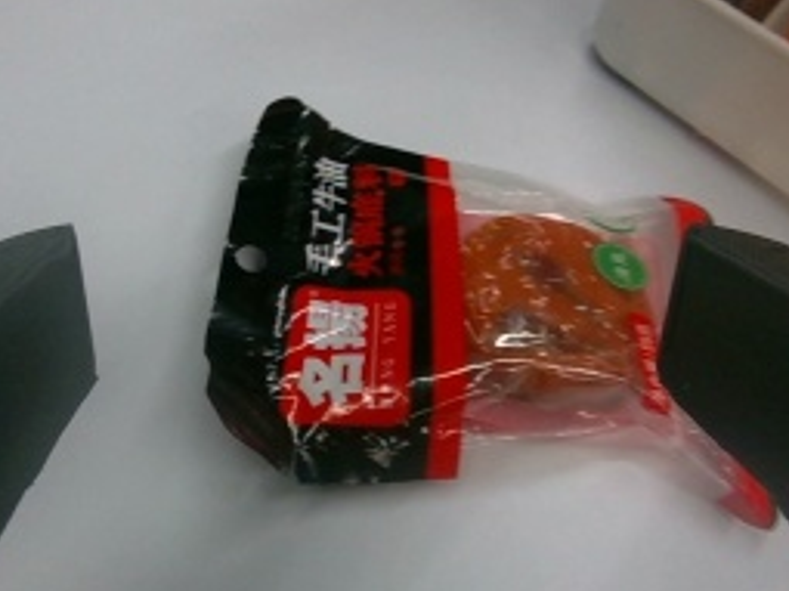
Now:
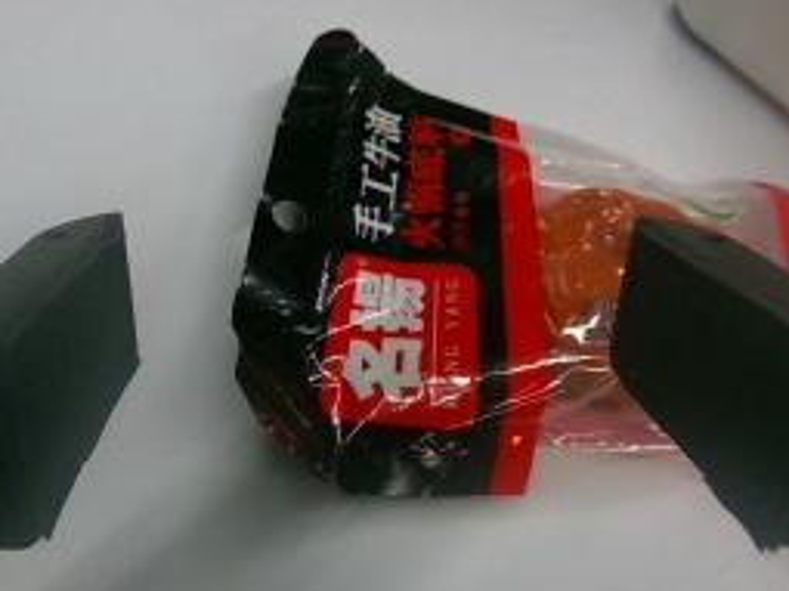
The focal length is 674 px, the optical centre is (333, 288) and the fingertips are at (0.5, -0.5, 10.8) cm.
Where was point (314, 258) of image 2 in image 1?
[272, 292]
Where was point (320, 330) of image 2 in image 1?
[279, 351]
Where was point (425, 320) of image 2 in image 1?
[367, 337]
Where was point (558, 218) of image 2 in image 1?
[479, 243]
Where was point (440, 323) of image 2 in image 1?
[379, 339]
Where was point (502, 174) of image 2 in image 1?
[431, 209]
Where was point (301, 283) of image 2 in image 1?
[262, 313]
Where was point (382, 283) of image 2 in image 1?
[330, 308]
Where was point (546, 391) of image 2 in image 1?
[466, 390]
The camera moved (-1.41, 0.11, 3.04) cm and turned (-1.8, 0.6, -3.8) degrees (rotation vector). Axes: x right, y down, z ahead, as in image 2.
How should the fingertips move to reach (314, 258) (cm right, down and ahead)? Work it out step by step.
Same point in image 1: (272, 292)
Lens distortion: small
With the camera's turn undone = (272, 292) rotated by (1.8, -0.6, 3.8) degrees = (265, 267)
Parallax in x = 265 - 314 = -49 px
Pixels from centre = 265 - 333 = -68 px
Depth = (focal length * move right - pixels from centre * move ahead) / parallax = (674 * (-1.41) - (-68) * 3.04) / (-49) = (-950.34 - (-206.72)) / (-49) = -743.62 / (-49) = 15.2 cm
Right of the camera = (x - centre x) * depth / focal length = (314 - 333) * 15.2 / 674 = -0.4 cm
Down from the camera = (y - centre y) * depth / focal length = (258 - 288) * 15.2 / 674 = -0.7 cm
From the fingertips = (right, down, depth) - fingertips = (-0.4, -0.7, 15.2) - (0.5, -0.5, 10.8) = (-0.9, -0.2, 4.4) cm
Between the fingers? no
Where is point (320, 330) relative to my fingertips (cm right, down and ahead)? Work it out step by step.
Same point in image 1: (279, 351)
Lens distortion: small
With the camera's turn undone = (279, 351) rotated by (1.8, -0.6, 3.8) degrees = (269, 326)
Parallax in x = 269 - 320 = -51 px
Pixels from centre = 269 - 333 = -64 px
Depth = (focal length * move right - pixels from centre * move ahead) / parallax = (674 * (-1.41) - (-64) * 3.04) / (-51) = (-950.34 - (-194.56)) / (-51) = -755.78 / (-51) = 14.8 cm
Right of the camera = (x - centre x) * depth / focal length = (320 - 333) * 14.8 / 674 = -0.3 cm
Down from the camera = (y - centre y) * depth / focal length = (330 - 288) * 14.8 / 674 = 0.9 cm
From the fingertips = (right, down, depth) - fingertips = (-0.3, 0.9, 14.8) - (0.5, -0.5, 10.8) = (-0.8, 1.4, 4.0) cm
Between the fingers? no
